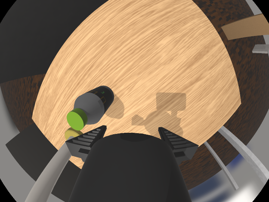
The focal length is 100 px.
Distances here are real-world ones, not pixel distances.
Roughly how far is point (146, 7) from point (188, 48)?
0.154 metres

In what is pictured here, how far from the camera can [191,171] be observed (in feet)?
5.521

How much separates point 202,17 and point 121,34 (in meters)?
0.250

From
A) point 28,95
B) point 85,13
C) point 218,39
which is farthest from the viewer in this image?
point 28,95

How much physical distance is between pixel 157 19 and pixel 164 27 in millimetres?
28

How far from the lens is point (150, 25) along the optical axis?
0.183 meters

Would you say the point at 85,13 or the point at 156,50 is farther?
the point at 85,13

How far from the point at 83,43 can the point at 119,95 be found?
172mm

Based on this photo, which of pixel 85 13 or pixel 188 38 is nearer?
pixel 188 38

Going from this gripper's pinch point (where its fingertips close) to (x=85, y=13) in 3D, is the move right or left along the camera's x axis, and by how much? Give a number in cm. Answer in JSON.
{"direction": "left", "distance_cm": 30.6}

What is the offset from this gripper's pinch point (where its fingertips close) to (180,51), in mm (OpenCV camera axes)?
(117, -156, 83)

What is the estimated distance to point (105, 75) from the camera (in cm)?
22.4

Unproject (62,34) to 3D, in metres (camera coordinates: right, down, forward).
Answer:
(-0.455, -0.420, 0.386)

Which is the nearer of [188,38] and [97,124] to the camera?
[188,38]

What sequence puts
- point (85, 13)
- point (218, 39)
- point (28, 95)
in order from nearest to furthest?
point (218, 39), point (85, 13), point (28, 95)

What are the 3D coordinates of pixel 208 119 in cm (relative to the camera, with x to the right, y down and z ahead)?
(25.0, 6.4, 25.6)

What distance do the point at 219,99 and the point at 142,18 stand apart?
0.333 m

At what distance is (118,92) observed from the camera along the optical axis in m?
0.236

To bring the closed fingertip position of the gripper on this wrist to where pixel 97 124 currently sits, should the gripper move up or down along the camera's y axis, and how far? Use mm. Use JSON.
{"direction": "down", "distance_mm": 38}

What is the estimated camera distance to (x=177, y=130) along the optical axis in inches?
10.54

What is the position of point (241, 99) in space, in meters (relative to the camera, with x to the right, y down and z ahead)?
(2.196, -0.034, 1.084)

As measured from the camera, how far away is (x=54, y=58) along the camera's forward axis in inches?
8.16

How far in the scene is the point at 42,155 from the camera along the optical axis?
288 mm

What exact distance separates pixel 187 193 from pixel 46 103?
1.389 feet

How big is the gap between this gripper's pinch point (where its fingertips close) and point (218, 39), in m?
0.351

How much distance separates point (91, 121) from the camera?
14.2 cm

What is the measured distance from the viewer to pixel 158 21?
0.177 meters
